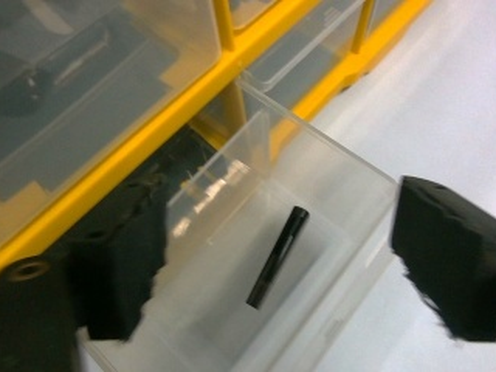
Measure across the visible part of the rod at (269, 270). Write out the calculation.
Actual size: about 5.9 cm
Opposite edges: (252, 306), (302, 208)
Apparent size = sqrt((302 - 252)^2 + (306 - 208)^2) = 110 px
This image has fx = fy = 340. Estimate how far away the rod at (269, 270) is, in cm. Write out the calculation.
Depth = focal length * actual size / apparent size = 340 * 5.9 / 110 = 18.2 cm
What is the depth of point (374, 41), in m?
0.259
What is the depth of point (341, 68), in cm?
25.1
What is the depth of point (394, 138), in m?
0.250
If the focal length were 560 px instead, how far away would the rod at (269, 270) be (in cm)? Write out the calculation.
Depth = focal length * actual size / apparent size = 560 * 5.9 / 110 = 30.0 cm
